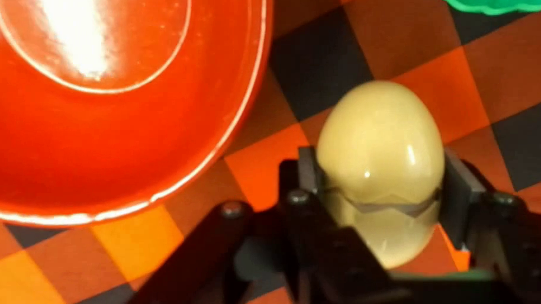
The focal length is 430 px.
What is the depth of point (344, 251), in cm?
9.6
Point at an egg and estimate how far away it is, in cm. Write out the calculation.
Pixel: (382, 138)
Opposite edges: (366, 82), (402, 265)
Span in the image = √((402 − 366)² + (265 − 82)²) = 187 px
Real span ≈ 6.4 cm
Depth = focal length × real span / span in the image = 430 × 6.4 / 187 = 14.7 cm
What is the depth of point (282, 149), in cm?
21.1
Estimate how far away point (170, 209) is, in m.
0.22
